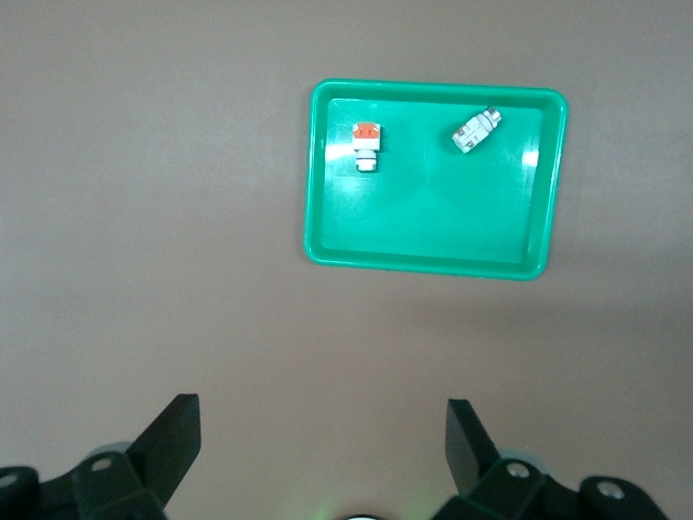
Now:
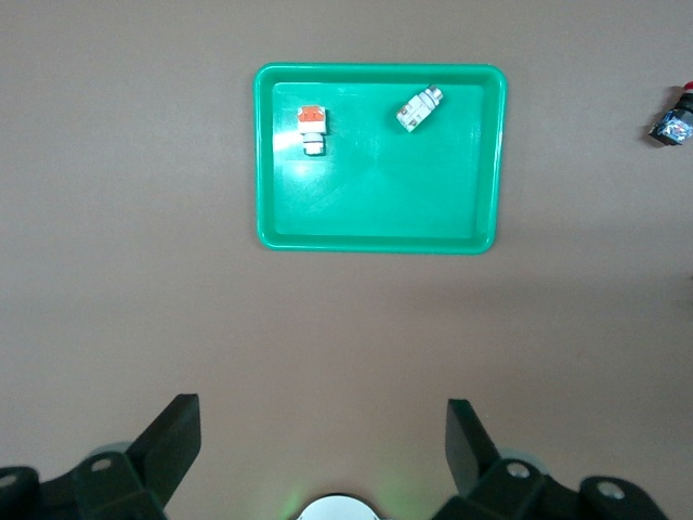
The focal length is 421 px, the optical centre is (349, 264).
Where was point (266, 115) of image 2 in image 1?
[321, 129]
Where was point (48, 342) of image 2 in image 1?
[90, 342]
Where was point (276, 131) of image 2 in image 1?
[329, 146]
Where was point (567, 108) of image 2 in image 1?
[629, 136]
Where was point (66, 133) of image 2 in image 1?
[123, 139]
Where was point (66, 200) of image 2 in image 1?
[118, 204]
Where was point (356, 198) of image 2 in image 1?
[406, 217]
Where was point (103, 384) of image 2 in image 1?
[140, 387]
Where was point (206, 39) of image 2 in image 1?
[266, 52]
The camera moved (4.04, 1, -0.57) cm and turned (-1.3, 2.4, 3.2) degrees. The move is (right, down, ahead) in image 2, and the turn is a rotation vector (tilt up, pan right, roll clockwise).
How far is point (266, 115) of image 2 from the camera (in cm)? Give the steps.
In image 1: (321, 129)
Lens distortion: small
With the camera's turn undone = (321, 129) rotated by (1.3, -2.4, -3.2) degrees = (295, 120)
Shift in x = 295 - 266 = 29 px
Pixels from centre = 295 - 349 = -54 px
Depth = (focal length * move right - pixels from centre * move ahead) / shift = (421 * 4.04 - (-54) * (-0.57)) / 29 = (1700.84 - 30.78) / 29 = 1670.06 / 29 = 57.6 cm
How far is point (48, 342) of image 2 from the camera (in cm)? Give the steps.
In image 1: (90, 342)
Lens distortion: small
With the camera's turn undone = (90, 342) rotated by (1.3, -2.4, -3.2) degrees = (71, 349)
Shift in x = 71 - 48 = 23 px
Pixels from centre = 71 - 349 = -278 px
Depth = (focal length * move right - pixels from centre * move ahead) / shift = (421 * 4.04 - (-278) * (-0.57)) / 23 = (1700.84 - 158.46) / 23 = 1542.38 / 23 = 67.1 cm
